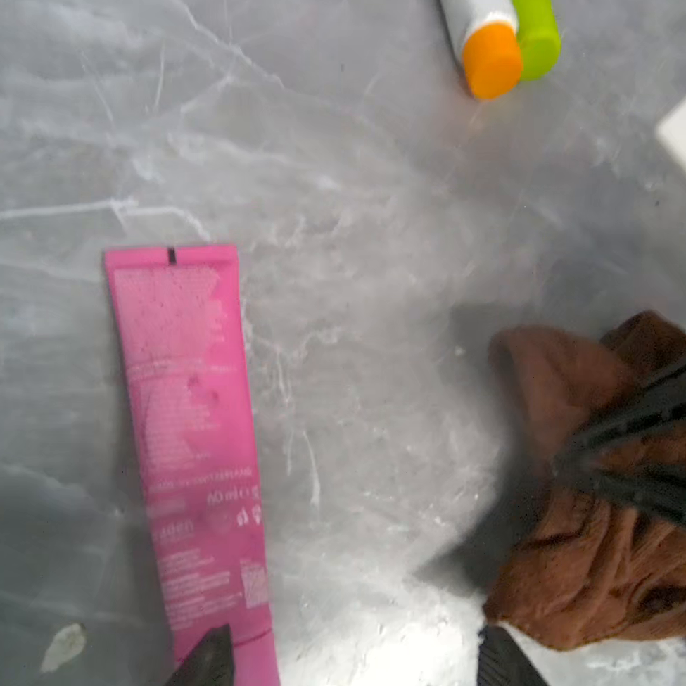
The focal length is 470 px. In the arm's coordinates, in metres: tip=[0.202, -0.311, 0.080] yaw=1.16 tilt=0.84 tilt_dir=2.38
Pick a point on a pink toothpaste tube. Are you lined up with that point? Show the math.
Pink toothpaste tube: at (191, 426)
Spot straight below the gripper: (289, 603)
Offset right in the picture ≈ -0.037 m
Offset up in the picture ≈ 0.053 m
Picture right, in the arm's axes = (cos(yaw), sin(yaw)) = (cos(1.16), sin(1.16)) = (0.399, 0.917)
Picture up, in the arm's axes = (-sin(yaw), cos(yaw)) = (-0.917, 0.399)
Move = offset right × picture right + offset up × picture up = -0.037 × (0.399, 0.917) + 0.053 × (-0.917, 0.399) = (-0.063, -0.013) m
Goal = tip + move = (0.202, -0.311) + (-0.063, -0.013) = (0.139, -0.324) m
Length of the move = √((-0.063)² + (-0.013)²) = 0.064 m
Lined up (within 0.02 m)? 0.064 ≥ 0.02, so no
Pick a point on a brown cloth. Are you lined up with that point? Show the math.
Brown cloth: at (618, 566)
Spot straight below the gripper: (289, 603)
Offset right in the picture ≈ 0.120 m
Offset up in the picture ≈ 0.010 m
Picture right, in the arm's axes = (cos(yaw), sin(yaw)) = (cos(1.16), sin(1.16)) = (0.399, 0.917)
Picture up, in the arm's axes = (-sin(yaw), cos(yaw)) = (-0.917, 0.399)
Move = offset right × picture right + offset up × picture up = 0.120 × (0.399, 0.917) + 0.010 × (-0.917, 0.399) = (0.039, 0.114) m
Goal = tip + move = (0.202, -0.311) + (0.039, 0.114) = (0.241, -0.197) m
Length of the move = √(0.039² + 0.114²) = 0.120 m
Lined up (within 0.02 m)? 0.120 ≥ 0.02, so no
